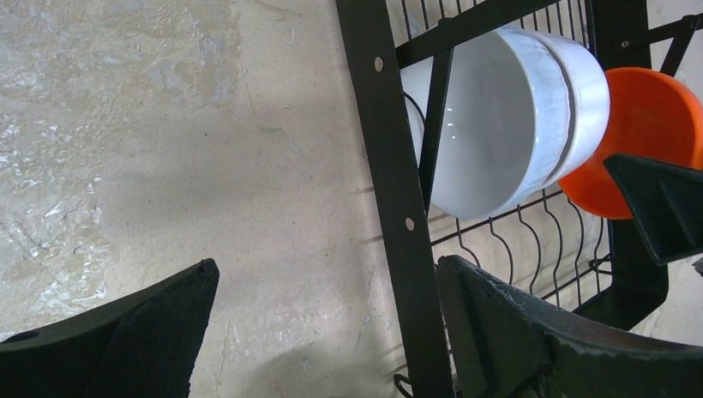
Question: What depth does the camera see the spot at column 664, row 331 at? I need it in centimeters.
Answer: 50.3 cm

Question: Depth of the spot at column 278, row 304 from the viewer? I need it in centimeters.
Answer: 24.7 cm

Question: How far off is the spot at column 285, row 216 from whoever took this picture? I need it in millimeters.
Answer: 247 mm

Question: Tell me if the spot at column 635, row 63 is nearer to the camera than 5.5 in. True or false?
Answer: false

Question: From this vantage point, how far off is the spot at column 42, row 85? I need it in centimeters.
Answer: 18.5 cm

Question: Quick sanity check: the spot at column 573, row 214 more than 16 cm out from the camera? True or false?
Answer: true

